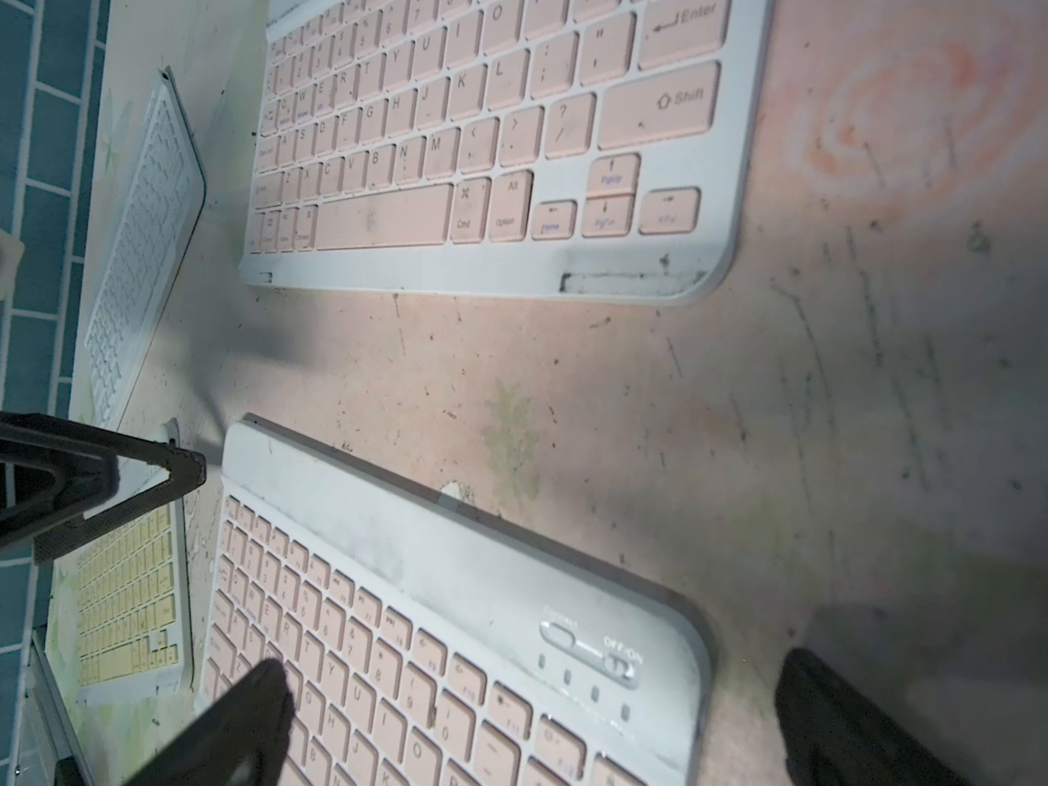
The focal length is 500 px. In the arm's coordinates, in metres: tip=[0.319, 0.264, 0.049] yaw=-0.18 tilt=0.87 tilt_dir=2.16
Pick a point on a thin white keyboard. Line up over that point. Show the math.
Thin white keyboard: at (163, 198)
Going straight down, the gripper lands at: (609, 629)
Gap right in the image ≈ -0.347 m
Gap up in the image ≈ 0.204 m
Image right, in the arm's axes = (cos(yaw), sin(yaw)) = (cos(-0.18), sin(-0.18)) = (0.984, -0.179)
Image up, in the arm's axes = (-sin(yaw), cos(yaw)) = (0.179, 0.984)
Move = gap right * image right + gap up * image up = -0.347 * (0.984, -0.179) + 0.204 * (0.179, 0.984) = (-0.305, 0.263) m
Goal = tip + move = (0.319, 0.264) + (-0.305, 0.263) = (0.014, 0.527) m
Distance to move = sqrt((-0.305)^2 + 0.263^2) = 0.403 m
Lined up already (within 0.02 m)? 0.403 >= 0.02, so no
